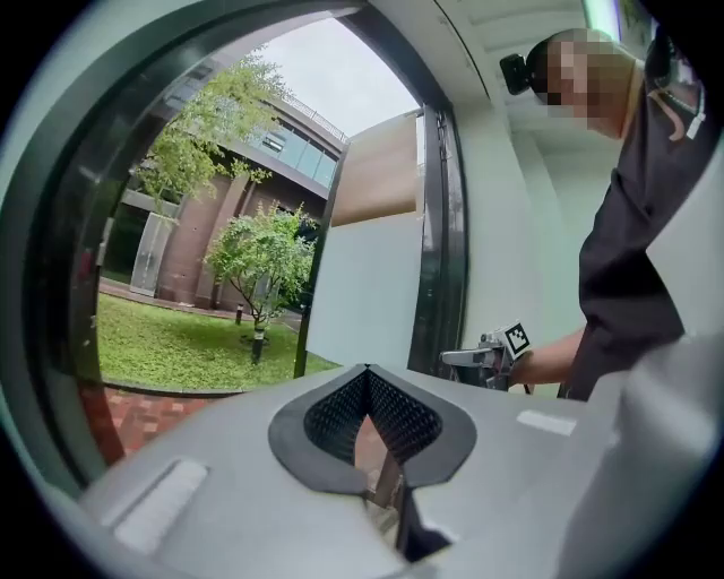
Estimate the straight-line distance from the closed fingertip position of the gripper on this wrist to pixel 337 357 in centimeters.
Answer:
83.6

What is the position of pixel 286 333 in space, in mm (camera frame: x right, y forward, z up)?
(-2085, 4215, -1255)

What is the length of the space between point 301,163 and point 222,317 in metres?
6.794

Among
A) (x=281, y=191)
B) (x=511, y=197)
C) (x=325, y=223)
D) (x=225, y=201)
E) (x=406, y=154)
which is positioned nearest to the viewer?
(x=511, y=197)

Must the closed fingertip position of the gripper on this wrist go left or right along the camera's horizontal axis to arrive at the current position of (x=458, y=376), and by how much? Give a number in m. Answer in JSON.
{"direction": "right", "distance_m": 0.199}

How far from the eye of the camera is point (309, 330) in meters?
1.014

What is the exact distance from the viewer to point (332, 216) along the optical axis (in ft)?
3.546

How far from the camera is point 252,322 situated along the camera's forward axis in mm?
4378

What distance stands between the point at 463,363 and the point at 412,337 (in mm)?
365

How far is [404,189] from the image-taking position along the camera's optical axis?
80.7cm

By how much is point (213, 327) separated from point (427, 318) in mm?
4330

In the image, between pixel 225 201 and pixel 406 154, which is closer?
pixel 406 154

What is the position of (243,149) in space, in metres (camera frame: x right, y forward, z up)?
(-4.463, 4.469, 5.014)

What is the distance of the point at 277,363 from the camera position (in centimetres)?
230.8

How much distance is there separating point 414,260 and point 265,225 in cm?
337.9

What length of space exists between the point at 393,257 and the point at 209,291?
6404 mm

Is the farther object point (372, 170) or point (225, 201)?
point (225, 201)

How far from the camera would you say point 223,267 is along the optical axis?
7.919 ft

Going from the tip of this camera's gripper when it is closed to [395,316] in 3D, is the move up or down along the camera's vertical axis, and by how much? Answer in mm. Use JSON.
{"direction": "down", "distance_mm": 78}

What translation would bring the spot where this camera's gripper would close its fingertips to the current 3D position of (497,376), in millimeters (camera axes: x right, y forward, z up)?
(256, 158, -128)

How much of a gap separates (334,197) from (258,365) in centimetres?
236.9

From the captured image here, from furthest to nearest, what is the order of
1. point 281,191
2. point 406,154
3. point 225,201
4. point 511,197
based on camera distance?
1. point 281,191
2. point 225,201
3. point 406,154
4. point 511,197

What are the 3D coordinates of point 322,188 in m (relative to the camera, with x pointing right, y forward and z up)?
(-1.881, 6.877, 4.352)

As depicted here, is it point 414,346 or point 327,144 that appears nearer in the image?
point 414,346

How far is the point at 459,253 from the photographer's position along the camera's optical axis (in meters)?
0.623

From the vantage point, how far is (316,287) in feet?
3.411

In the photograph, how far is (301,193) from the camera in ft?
22.107
